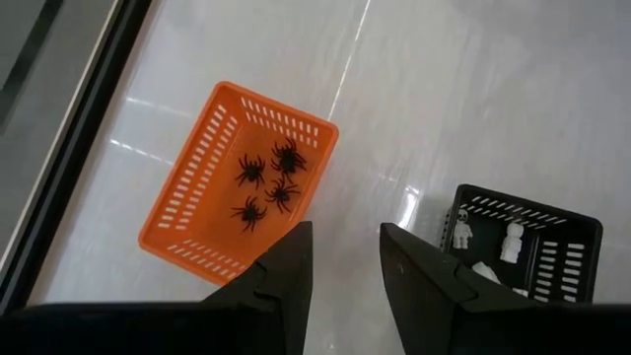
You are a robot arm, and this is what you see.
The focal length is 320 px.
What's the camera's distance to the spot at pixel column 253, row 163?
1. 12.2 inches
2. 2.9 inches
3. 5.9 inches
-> 1.
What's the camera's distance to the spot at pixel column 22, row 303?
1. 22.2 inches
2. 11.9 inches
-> 2.
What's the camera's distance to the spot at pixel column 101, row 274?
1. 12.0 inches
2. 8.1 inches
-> 1.
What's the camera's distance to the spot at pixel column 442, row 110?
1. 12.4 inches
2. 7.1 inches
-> 1.
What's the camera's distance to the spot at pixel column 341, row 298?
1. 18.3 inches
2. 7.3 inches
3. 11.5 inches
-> 3.
